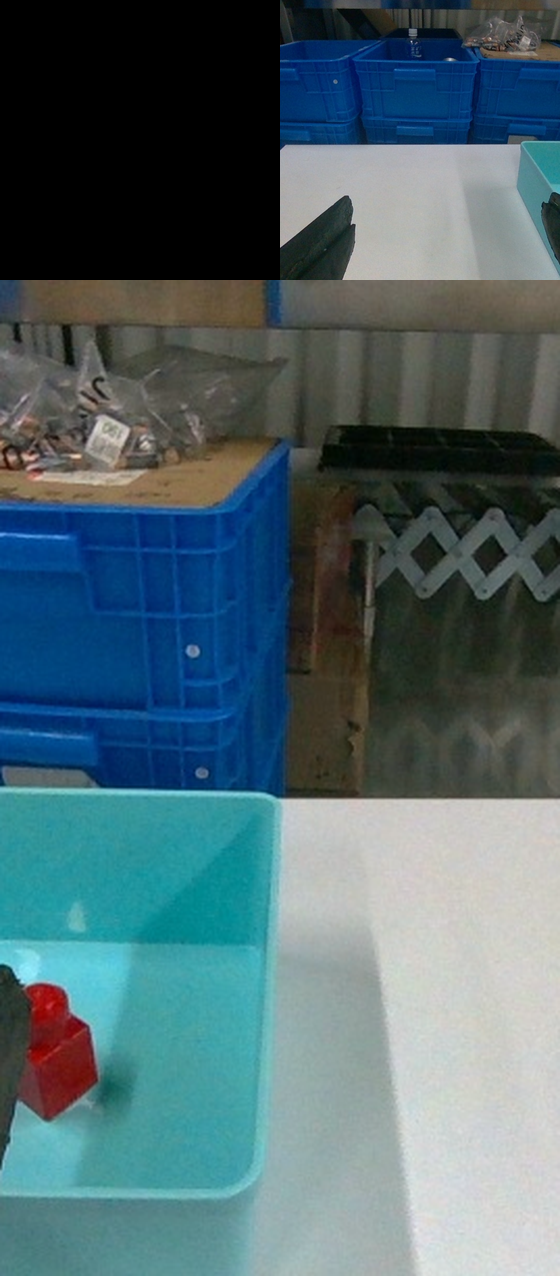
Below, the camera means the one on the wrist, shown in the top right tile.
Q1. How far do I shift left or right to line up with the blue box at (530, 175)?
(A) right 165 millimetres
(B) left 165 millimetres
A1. A

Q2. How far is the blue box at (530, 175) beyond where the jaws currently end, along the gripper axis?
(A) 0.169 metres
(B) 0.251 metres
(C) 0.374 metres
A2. B

